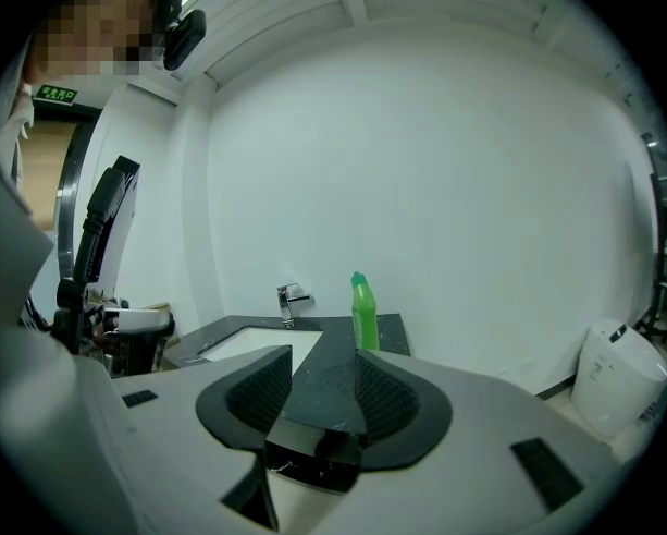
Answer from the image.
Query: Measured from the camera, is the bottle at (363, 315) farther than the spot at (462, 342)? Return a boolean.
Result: false
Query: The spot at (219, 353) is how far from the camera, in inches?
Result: 19.8 in
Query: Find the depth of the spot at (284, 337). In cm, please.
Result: 62.6 cm
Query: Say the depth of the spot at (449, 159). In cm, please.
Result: 52.1 cm
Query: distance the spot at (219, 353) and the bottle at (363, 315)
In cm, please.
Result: 58.4 cm
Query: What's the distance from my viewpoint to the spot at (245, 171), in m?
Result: 0.769 m
